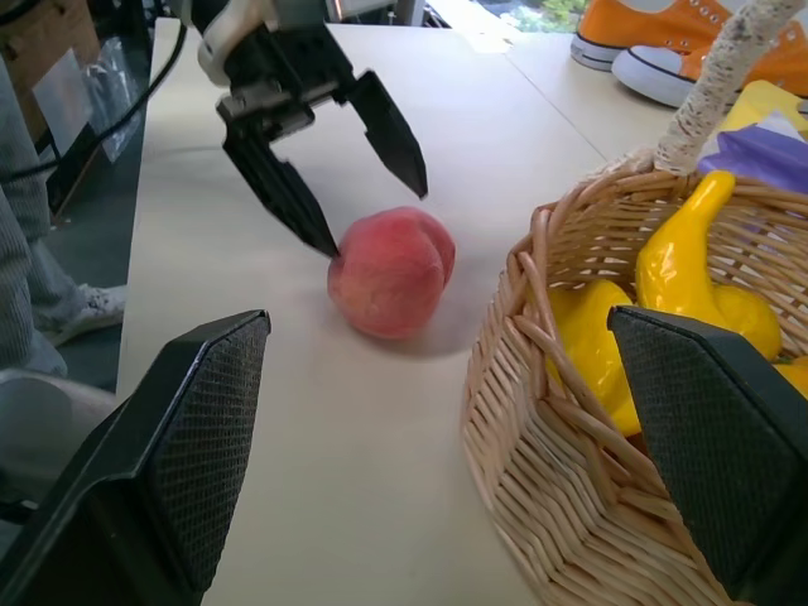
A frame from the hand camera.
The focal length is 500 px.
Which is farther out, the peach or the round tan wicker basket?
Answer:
The peach
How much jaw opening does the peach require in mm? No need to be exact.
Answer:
56mm
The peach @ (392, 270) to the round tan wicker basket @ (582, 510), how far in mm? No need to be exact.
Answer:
133mm
